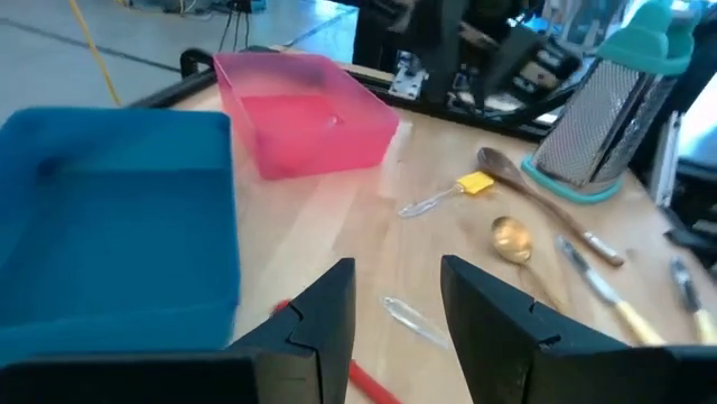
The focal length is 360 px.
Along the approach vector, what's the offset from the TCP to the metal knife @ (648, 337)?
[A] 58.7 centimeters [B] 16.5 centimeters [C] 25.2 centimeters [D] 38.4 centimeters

B

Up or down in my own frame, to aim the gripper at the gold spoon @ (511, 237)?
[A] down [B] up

A

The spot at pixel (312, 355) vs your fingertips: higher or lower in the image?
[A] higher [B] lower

B

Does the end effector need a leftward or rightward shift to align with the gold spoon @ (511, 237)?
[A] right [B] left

A

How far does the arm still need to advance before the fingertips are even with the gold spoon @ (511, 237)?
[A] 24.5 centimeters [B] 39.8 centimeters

A

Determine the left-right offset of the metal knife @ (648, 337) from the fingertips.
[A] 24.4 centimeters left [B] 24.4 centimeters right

B

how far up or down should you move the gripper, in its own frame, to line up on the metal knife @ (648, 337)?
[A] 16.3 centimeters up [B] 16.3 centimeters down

B

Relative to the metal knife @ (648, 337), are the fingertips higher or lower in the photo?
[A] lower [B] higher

B

